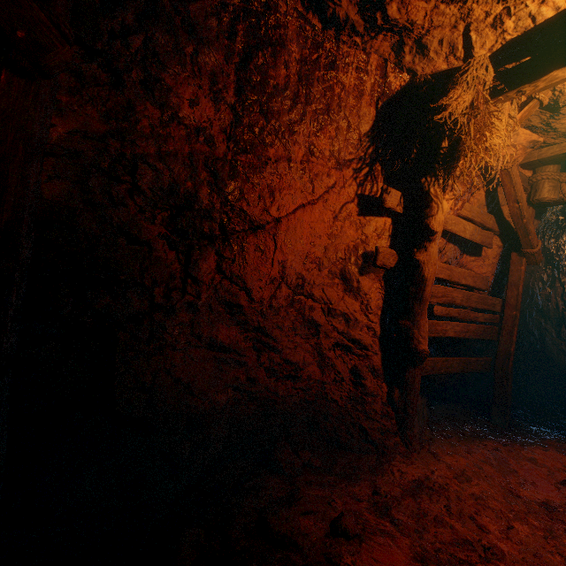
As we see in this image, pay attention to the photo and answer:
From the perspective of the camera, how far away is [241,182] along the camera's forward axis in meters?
2.65

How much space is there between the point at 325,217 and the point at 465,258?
307cm

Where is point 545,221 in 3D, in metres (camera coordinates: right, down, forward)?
(5.64, -1.32, 6.09)

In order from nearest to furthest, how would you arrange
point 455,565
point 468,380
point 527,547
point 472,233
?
point 455,565 < point 527,547 < point 472,233 < point 468,380

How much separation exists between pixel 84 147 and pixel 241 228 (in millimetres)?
1298

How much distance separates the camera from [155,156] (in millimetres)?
2303

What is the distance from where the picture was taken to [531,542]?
2227mm

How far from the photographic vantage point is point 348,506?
2.35m

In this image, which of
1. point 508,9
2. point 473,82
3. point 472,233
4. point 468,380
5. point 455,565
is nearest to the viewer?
point 455,565

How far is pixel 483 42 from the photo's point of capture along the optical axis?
286 cm

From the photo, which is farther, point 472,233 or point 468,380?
point 468,380

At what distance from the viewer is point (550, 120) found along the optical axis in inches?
150

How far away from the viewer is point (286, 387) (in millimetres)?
3242

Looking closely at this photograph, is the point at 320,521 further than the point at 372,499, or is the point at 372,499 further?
the point at 372,499

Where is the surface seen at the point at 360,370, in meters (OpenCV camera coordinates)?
(0.93, 1.04, 3.39)

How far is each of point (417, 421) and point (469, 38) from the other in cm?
458

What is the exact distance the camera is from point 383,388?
3.33 metres

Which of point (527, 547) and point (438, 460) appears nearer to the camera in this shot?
point (527, 547)

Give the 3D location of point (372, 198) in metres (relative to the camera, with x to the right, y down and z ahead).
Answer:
(1.12, -1.06, 3.54)

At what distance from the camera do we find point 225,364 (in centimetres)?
286

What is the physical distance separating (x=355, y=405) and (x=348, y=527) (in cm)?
147

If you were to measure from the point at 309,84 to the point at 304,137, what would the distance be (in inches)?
20.8

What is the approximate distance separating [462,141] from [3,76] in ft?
12.4
